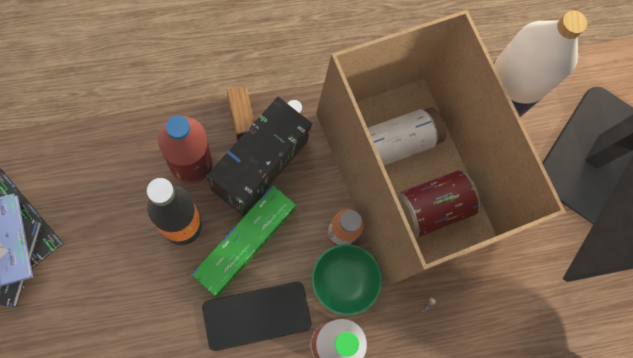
[request] Estimate how far from the lens the point at (371, 135) is.
[reply] Its depth is about 96.1 centimeters.
[request] By what amount is the point at (608, 183) deeper than the bottle at (185, 148)?
[reply] It's 18.6 centimeters farther away.
[request] Please report the distance between the lens and the point at (405, 89).
[reply] Close to 105.3 centimeters.
[request] Can you tell how far the point at (436, 163) is from the camera?
[reply] 102.4 centimeters, roughly.
[request] How much further from the lens than the jar at (408, 135) is the point at (252, 8)?
[reply] Close to 85.1 centimeters.
[request] How far is the point at (381, 245) from me, looking through this camera?
[reply] Maybe 91.5 centimeters.
[request] Where along the depth axis is the box at (244, 241), counting from the camera?
[reply] About 92.7 centimeters from the camera.
